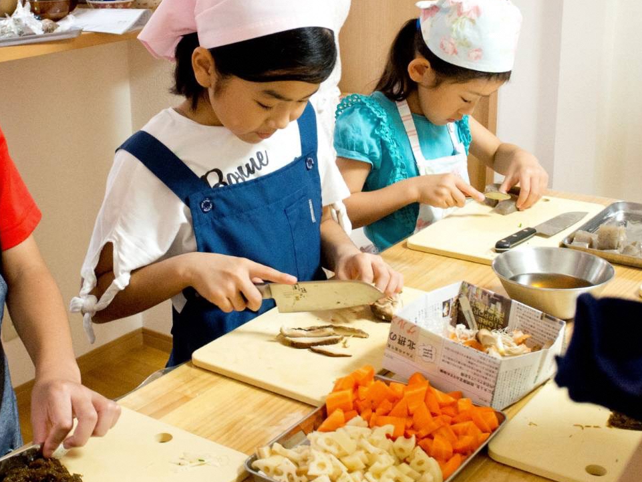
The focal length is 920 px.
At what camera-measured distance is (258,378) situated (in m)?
1.22

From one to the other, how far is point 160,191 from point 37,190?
1.39 metres

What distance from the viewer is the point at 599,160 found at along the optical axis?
3.85 m

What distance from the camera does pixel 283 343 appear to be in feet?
4.36

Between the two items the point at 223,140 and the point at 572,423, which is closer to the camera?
the point at 572,423

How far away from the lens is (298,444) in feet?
3.50

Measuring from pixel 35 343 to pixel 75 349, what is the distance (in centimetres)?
175

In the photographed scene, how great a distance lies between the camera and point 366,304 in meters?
1.42

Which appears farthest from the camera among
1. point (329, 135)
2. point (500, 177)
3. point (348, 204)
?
point (500, 177)

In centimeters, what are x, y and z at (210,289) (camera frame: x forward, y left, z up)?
(138, 17, -7)

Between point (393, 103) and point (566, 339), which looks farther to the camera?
point (393, 103)

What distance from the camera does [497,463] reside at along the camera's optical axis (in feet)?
3.47

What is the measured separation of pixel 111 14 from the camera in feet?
8.50

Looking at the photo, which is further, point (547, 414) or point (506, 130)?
point (506, 130)

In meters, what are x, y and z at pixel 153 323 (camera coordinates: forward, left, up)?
(3.27, 0.60, -0.30)

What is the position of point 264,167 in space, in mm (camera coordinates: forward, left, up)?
(1646, 102, 132)

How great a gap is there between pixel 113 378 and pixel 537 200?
1.65 m

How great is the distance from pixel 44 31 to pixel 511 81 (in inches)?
77.0

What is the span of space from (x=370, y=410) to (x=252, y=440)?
0.14 m

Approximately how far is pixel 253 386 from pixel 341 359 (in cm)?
13

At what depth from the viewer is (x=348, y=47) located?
4.05m

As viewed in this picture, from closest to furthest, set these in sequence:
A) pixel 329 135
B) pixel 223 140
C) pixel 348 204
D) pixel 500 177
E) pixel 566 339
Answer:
pixel 566 339 < pixel 223 140 < pixel 348 204 < pixel 329 135 < pixel 500 177

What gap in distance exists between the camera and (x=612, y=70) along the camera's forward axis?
3751 millimetres
